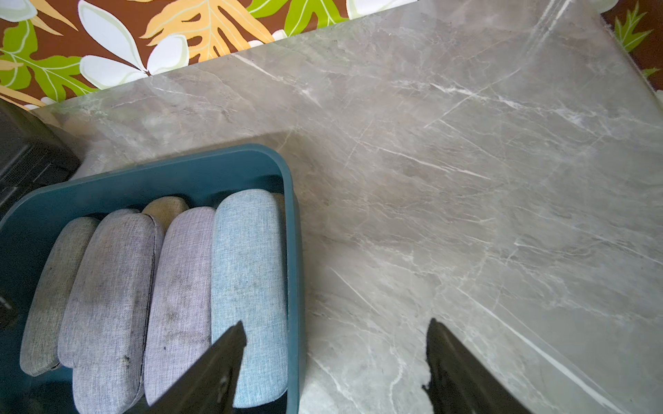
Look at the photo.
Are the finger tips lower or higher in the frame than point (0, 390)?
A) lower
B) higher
B
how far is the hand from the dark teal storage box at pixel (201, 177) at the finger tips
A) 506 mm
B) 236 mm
B
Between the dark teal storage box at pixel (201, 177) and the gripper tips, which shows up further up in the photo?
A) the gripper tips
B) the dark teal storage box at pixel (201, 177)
B
